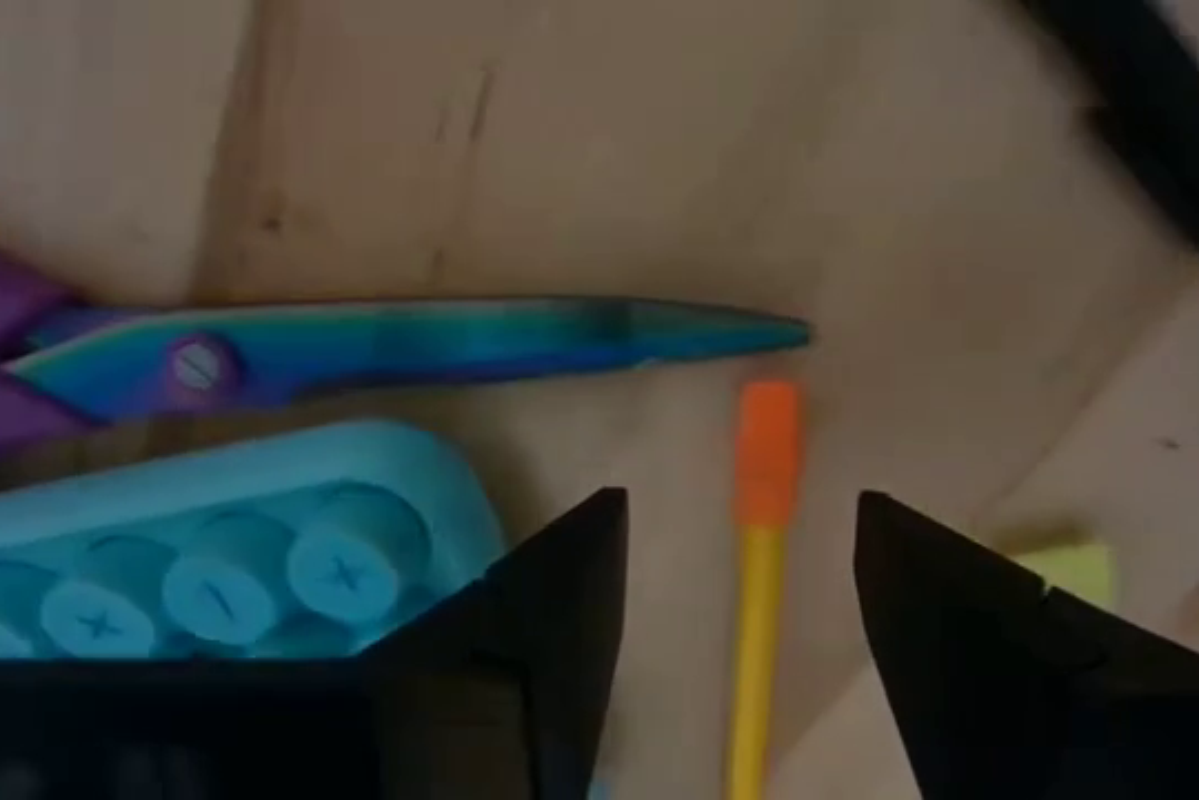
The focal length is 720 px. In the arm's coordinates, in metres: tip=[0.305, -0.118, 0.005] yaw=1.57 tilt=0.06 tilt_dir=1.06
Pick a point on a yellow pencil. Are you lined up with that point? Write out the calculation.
Yellow pencil: pixel (756, 583)
Spot straight below the gripper: (742, 489)
Offset right in the picture ≈ 0.003 m
Offset up in the picture ≈ -0.021 m
Picture right, in the arm's axes = (cos(yaw), sin(yaw)) = (cos(1.57), sin(1.57)) = (0.001, 1.000)
Picture up, in the arm's axes = (-sin(yaw), cos(yaw)) = (-1.000, 0.001)
Move = offset right × picture right + offset up × picture up = 0.003 × (0.001, 1.000) + (-0.021) × (-1.000, 0.001) = (0.021, 0.003) m
New position = tip + move = (0.305, -0.118) + (0.021, 0.003) = (0.326, -0.115) m
Length of the move = √(0.021² + 0.003²) = 0.021 m
Lined up (within 0.02 m)? 0.021 ≥ 0.02, so no
